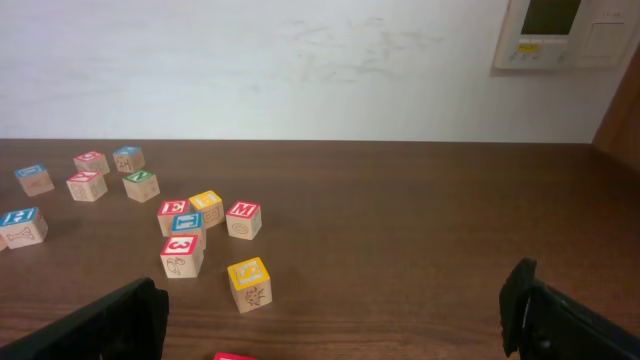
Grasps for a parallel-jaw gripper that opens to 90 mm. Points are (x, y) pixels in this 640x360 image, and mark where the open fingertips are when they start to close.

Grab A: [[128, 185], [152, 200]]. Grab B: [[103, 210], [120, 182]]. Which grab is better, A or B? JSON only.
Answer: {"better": "A", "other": "misses"}

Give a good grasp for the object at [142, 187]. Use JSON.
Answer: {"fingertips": [[116, 191], [169, 190]]}

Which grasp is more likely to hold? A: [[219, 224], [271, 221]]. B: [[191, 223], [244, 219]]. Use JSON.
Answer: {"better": "A", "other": "finger_hits_object"}

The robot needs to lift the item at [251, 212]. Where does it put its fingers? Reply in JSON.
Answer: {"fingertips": [[225, 221], [266, 230]]}

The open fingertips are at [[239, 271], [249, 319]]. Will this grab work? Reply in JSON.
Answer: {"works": true}

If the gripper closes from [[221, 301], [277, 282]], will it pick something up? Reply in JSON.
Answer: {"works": true}

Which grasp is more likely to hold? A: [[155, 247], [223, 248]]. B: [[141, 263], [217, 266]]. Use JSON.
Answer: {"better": "A", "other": "off_balance"}

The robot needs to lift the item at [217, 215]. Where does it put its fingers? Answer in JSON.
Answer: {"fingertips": [[150, 233], [217, 236]]}

